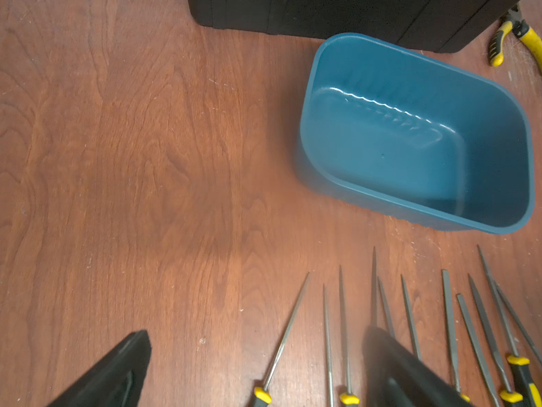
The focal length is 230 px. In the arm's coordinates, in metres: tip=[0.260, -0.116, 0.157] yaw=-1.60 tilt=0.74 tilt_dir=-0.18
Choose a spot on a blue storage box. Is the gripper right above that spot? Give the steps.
Blue storage box: at (416, 141)
Where the gripper would land: (240, 295)
Error right in the image ≈ 0.225 m
Error up in the image ≈ 0.173 m
Image right, in the arm's axes = (cos(yaw), sin(yaw)) = (cos(-1.60), sin(-1.60)) = (-0.029, -1.000)
Image up, in the arm's axes = (-sin(yaw), cos(yaw)) = (1.000, -0.029)
Move = error right × image right + error up × image up = 0.225 × (-0.029, -1.000) + 0.173 × (1.000, -0.029) = (0.166, -0.230) m
Target = tip + move = (0.260, -0.116) + (0.166, -0.230) = (0.426, -0.346) m
Distance to move = √(0.166² + (-0.230)²) = 0.284 m
Lined up (within 0.02 m)? 0.284 ≥ 0.02, so no
